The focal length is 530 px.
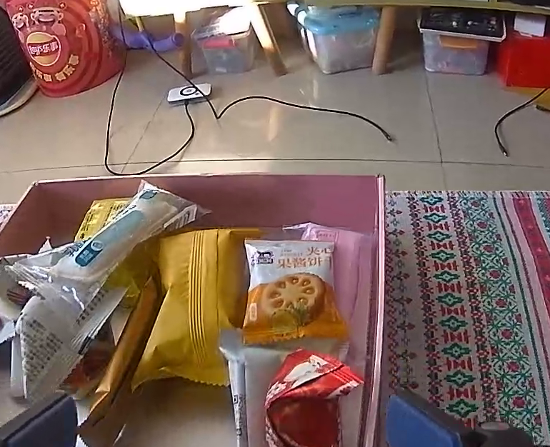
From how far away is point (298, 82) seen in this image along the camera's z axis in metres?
1.155

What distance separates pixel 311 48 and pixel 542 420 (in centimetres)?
106.3

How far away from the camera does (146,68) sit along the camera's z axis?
128.1cm

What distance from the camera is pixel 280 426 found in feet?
0.651

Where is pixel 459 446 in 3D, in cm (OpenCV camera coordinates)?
(3.7, 4.2, 9.3)

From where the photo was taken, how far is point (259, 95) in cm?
113.5

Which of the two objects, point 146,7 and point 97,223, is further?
point 146,7

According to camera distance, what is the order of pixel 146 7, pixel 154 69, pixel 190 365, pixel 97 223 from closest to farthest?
1. pixel 190 365
2. pixel 97 223
3. pixel 146 7
4. pixel 154 69

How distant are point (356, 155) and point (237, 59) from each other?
41.0cm

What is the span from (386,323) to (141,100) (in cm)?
101.4

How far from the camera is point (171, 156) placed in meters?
1.013

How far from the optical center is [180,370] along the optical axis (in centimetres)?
24.9

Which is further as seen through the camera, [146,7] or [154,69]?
[154,69]

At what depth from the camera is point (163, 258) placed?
288 mm

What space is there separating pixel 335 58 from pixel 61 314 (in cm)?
102.2

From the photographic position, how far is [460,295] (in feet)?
0.991

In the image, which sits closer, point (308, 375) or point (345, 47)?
point (308, 375)

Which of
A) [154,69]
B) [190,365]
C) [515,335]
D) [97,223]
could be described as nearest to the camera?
[190,365]

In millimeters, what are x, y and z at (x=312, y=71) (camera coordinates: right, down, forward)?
(89, -351, 1189)

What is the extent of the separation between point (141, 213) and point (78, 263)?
51 mm

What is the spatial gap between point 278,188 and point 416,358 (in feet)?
0.443

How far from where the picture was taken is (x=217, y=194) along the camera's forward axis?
346 mm

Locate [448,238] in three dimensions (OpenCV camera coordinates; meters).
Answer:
(0.114, 0.008, 0.338)
